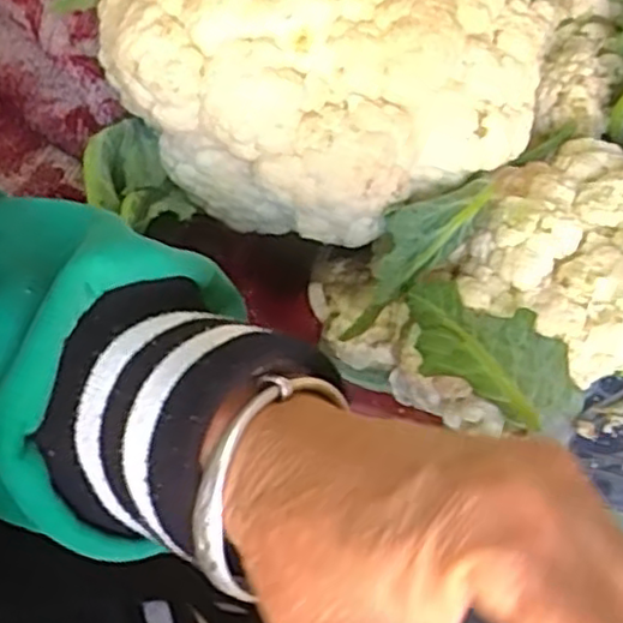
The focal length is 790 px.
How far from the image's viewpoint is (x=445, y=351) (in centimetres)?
30.2

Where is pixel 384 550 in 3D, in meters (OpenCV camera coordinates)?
(0.015, 0.050, 0.164)

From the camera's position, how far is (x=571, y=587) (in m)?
0.145

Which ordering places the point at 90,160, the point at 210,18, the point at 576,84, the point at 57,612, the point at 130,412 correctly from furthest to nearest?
the point at 576,84
the point at 90,160
the point at 210,18
the point at 57,612
the point at 130,412

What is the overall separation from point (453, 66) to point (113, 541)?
21.5 cm

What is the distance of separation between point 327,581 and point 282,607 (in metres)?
0.013

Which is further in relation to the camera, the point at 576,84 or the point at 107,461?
the point at 576,84

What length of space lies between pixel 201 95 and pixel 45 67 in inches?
4.55

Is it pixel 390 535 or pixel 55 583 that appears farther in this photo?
pixel 55 583

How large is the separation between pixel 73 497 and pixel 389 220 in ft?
0.515

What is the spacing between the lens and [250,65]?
302mm

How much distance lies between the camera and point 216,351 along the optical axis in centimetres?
21.6

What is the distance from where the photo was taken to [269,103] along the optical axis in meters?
0.300

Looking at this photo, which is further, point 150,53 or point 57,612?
point 150,53

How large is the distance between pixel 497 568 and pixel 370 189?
0.617 ft

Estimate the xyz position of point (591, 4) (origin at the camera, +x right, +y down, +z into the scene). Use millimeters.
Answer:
(153, -169, 418)

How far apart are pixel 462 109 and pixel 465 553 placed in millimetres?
218

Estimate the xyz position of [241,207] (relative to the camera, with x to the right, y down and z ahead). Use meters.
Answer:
(-0.029, -0.044, 0.341)

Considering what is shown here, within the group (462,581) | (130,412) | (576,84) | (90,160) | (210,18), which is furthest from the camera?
(576,84)

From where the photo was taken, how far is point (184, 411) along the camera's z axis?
0.202 meters

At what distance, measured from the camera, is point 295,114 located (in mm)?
306

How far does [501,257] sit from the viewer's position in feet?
1.065

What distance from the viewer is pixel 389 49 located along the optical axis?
0.986 feet
